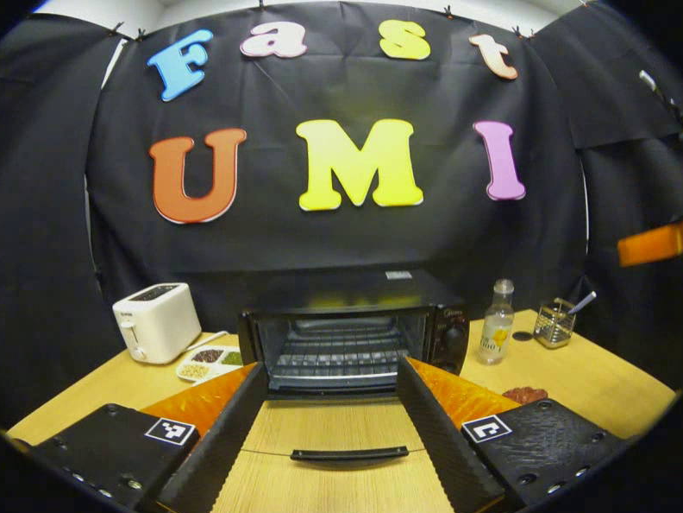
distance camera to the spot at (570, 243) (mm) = 756
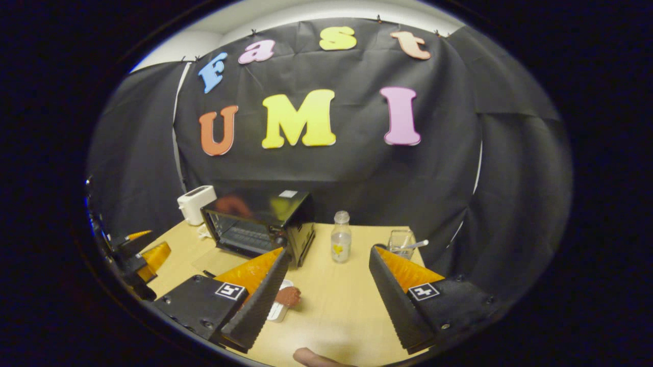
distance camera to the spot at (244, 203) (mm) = 492
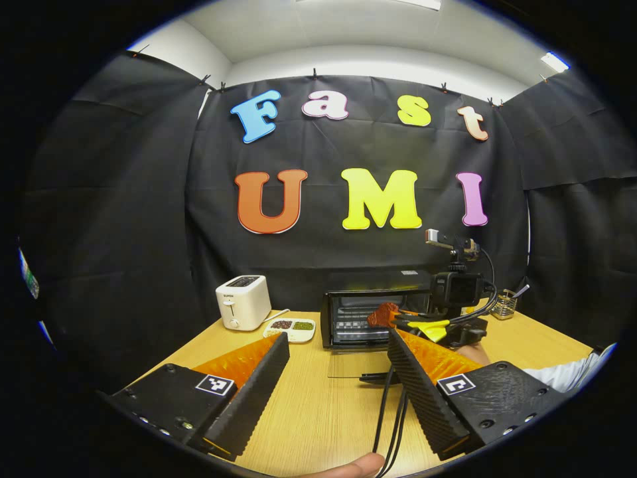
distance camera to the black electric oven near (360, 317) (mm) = 594
